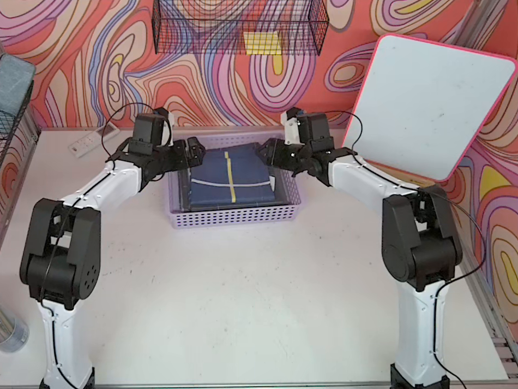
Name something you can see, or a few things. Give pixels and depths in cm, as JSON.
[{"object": "white remote control", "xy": [83, 146], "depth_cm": 116.3}, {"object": "grey blue sponge block", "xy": [11, 80], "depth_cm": 82.2}]
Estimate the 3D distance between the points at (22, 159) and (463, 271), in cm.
123.0
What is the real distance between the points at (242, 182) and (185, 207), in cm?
16.2
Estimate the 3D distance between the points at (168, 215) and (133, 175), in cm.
27.2
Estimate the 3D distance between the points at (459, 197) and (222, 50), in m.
0.746
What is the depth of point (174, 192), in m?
1.074
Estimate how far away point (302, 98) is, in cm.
119.4
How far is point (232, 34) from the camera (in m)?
1.028
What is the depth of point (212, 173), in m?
1.051
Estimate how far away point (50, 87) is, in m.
1.145
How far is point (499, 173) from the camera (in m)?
0.910
